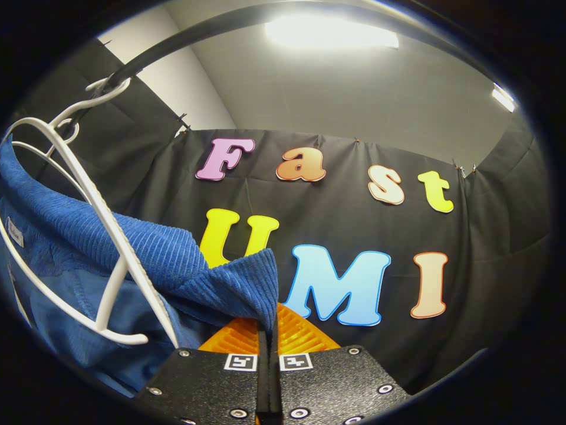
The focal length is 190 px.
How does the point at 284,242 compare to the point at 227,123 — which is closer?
the point at 284,242

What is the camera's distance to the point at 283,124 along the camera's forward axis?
96.45 inches

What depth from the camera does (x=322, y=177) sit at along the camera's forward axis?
2.669 ft

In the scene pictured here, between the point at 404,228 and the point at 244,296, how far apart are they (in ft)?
2.415

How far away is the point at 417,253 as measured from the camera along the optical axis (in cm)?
56.6

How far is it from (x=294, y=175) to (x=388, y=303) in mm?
701

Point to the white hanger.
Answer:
[90, 195]

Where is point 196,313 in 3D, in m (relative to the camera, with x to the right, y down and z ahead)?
(-0.059, 0.080, 0.105)

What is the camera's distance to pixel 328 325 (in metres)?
0.497

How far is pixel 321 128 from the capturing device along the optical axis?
235.5cm

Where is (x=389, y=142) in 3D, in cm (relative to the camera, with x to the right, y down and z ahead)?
(150.0, -110.4, 216.6)

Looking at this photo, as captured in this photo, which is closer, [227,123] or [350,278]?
[350,278]

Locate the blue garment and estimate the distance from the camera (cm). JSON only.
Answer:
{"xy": [149, 260], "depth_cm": 9.8}

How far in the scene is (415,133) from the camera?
1804 mm

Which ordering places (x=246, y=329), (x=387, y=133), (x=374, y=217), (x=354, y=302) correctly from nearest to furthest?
1. (x=246, y=329)
2. (x=354, y=302)
3. (x=374, y=217)
4. (x=387, y=133)

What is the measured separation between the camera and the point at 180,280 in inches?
4.05

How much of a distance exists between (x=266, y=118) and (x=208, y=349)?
285.0 cm

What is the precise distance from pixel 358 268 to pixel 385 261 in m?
0.106

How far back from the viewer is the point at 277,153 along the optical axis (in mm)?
907
